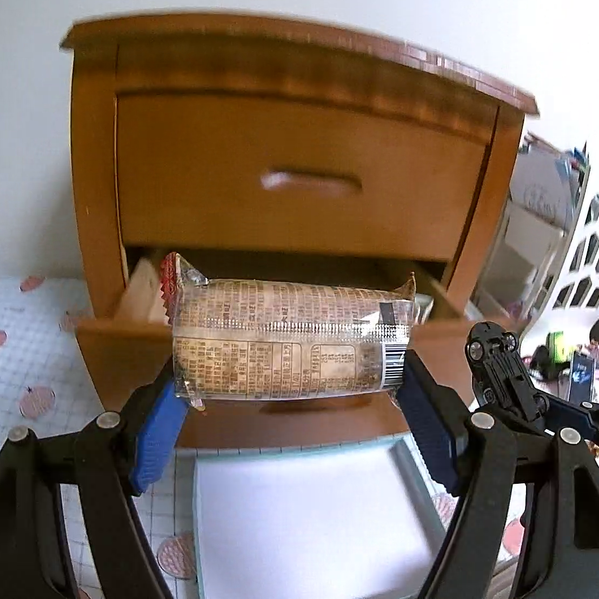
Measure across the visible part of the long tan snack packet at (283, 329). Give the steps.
Physical size ≈ 3.9 cm
Endpoints: (277, 399), (288, 282)
Apparent size = √((288 − 277)² + (399 − 282)²) = 118 px
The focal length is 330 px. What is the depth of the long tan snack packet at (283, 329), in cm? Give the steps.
Distance = focal length × physical size / apparent size = 330 × 3.9 / 118 = 10.9 cm
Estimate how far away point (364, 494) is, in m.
0.37
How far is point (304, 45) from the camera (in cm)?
23.8
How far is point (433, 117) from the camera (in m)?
0.30
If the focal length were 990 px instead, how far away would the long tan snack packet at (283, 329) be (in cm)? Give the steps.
Distance = focal length × physical size / apparent size = 990 × 3.9 / 118 = 32.7 cm
